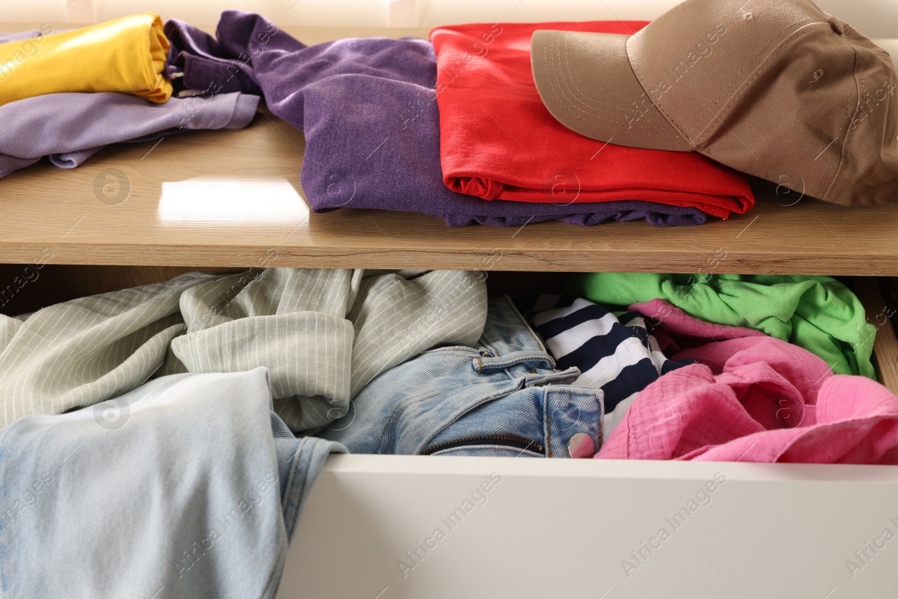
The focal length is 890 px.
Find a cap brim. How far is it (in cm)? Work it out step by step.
Pixel: (598, 90)
Edges: (534, 37), (686, 151)
Size in the image = √((686 − 534)² + (151 − 37)²) = 190 px
Physical size ≈ 13.4 cm
Depth = focal length × physical size / size in the image = 890 × 13.4 / 190 = 62.8 cm
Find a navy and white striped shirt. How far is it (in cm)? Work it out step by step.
Pixel: (601, 348)
Edges: (535, 300), (646, 384)
Size in the image = √((646 − 535)² + (384 − 300)²) = 139 px
Physical size ≈ 10.7 cm
Depth = focal length × physical size / size in the image = 890 × 10.7 / 139 = 68.5 cm
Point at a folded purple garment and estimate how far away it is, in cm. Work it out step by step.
Pixel: (367, 123)
Edges: (165, 28), (700, 222)
Size in the image = √((700 − 165)² + (222 − 28)²) = 569 px
Physical size ≈ 41.5 cm
Depth = focal length × physical size / size in the image = 890 × 41.5 / 569 = 64.9 cm
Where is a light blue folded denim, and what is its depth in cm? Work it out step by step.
Pixel: (475, 399)
Edges: (321, 432), (599, 392)
Size in the image = √((599 − 321)² + (432 − 392)²) = 281 px
Physical size ≈ 19.3 cm
Depth = focal length × physical size / size in the image = 890 × 19.3 / 281 = 61.1 cm
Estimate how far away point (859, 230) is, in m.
0.634
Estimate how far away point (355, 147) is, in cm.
61.4
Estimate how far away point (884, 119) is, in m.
0.588
